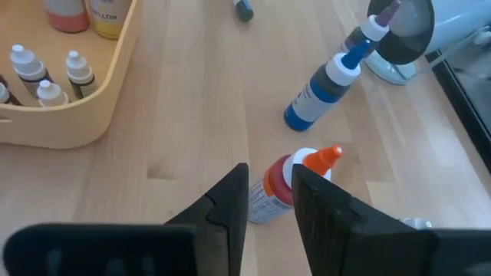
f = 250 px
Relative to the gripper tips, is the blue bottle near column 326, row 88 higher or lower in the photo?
Higher.
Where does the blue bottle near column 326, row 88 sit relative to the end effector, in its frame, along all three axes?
61 mm right; 19 mm up; 131 mm forward.
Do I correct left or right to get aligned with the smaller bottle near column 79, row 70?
Left.
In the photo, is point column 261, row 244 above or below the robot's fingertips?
Below.
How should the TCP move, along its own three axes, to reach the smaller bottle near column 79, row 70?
140 mm left; 38 mm up; 102 mm forward.
